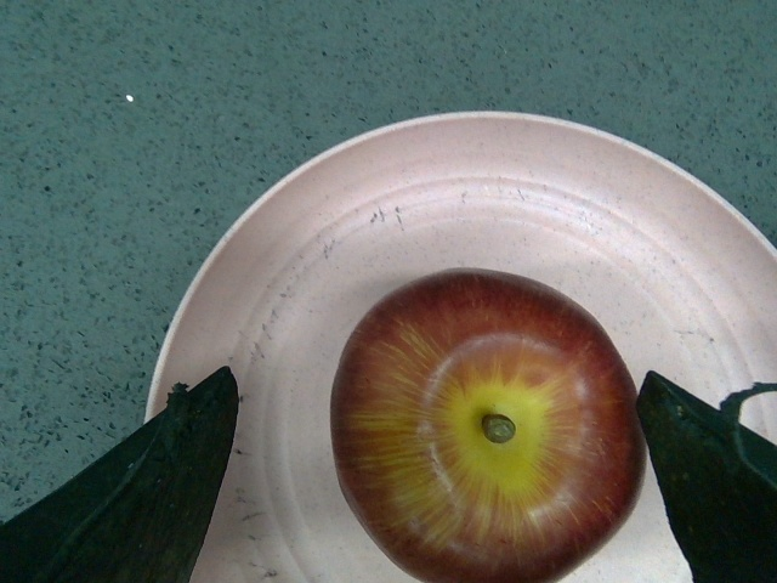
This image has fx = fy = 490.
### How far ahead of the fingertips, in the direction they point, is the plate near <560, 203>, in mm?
I'd say 107mm.

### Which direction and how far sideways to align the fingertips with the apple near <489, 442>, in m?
Maybe 0.011m right.

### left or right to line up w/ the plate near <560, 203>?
Should be right.

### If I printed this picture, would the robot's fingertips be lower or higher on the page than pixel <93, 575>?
The robot's fingertips are higher in the picture.

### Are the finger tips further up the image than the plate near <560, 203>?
No.

